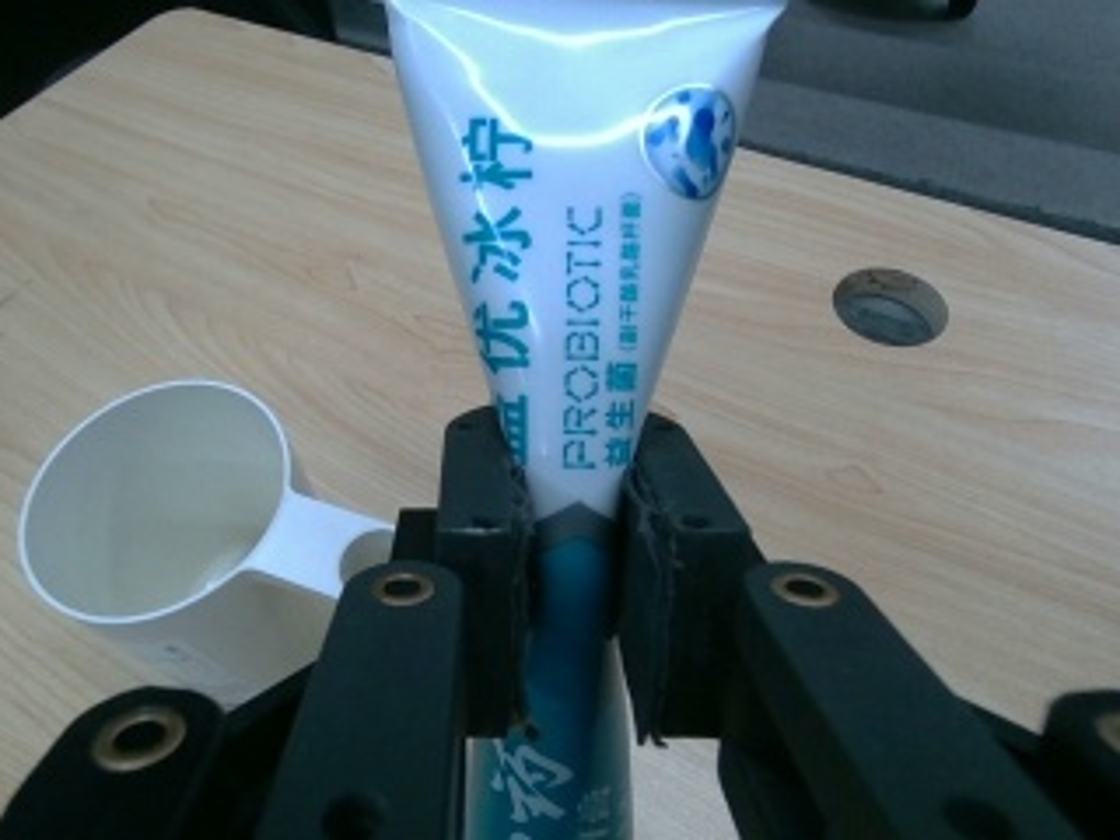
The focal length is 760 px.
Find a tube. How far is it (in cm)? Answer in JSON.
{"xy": [575, 246], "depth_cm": 7.4}
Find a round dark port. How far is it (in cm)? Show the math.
Pixel: (887, 306)
Endpoints: (834, 306), (946, 306)
Span in the image = 946 − 834 = 112 px
Physical span ≈ 4.9 cm
Depth = focal length × physical span ÷ span in the image = 760 × 4.9 ÷ 112 = 33.3 cm
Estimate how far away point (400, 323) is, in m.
0.366
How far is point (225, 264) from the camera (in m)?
0.402
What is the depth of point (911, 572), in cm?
27.5
